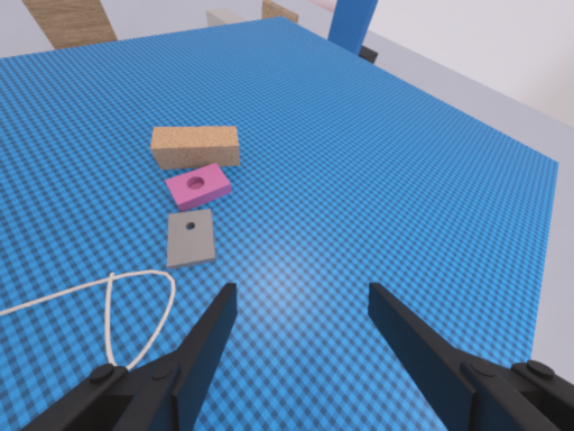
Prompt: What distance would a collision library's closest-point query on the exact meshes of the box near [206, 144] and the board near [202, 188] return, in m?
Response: 0.009

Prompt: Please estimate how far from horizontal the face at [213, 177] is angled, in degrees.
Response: 0

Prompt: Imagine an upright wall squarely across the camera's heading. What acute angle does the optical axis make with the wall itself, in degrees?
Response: 33

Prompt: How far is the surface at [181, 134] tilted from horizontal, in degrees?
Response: 0

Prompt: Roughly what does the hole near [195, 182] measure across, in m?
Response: 0.020

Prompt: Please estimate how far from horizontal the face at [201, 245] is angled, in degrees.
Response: 0

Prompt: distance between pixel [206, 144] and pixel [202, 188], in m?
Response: 0.057

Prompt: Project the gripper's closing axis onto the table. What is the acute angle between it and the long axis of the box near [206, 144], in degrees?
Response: 12

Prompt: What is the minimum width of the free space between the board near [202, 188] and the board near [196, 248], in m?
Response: 0.006

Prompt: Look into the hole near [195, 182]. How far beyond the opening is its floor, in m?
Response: 0.012

